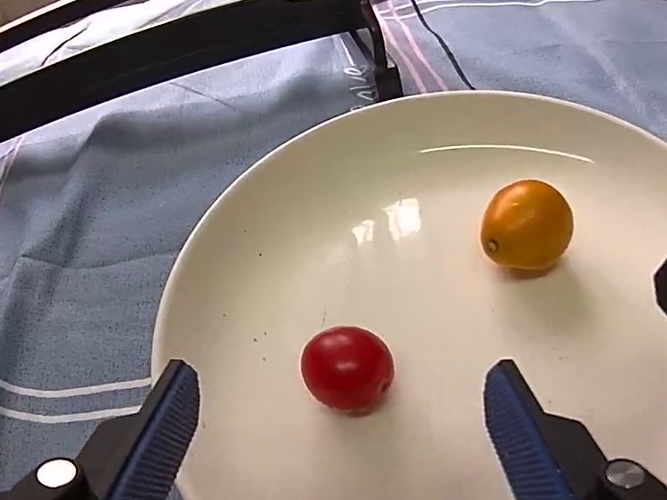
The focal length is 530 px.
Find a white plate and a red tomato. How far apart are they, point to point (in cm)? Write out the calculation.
White plate: pixel (647, 446), depth ≈ 15.6 cm
Red tomato: pixel (346, 382), depth ≈ 17.1 cm
Difference across the image ≈ 11.3 cm
Depth difference = 17.1 - 15.6 = 1.5 cm
Straight-line distance = √(difference across the image² + depth difference²) = √(11.3² + 1.5²) = 11.4 cm
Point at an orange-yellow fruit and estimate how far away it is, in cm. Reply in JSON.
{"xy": [525, 224], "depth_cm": 19.9}
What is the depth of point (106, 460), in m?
0.080
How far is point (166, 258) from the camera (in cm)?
26.5
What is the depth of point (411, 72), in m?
0.351
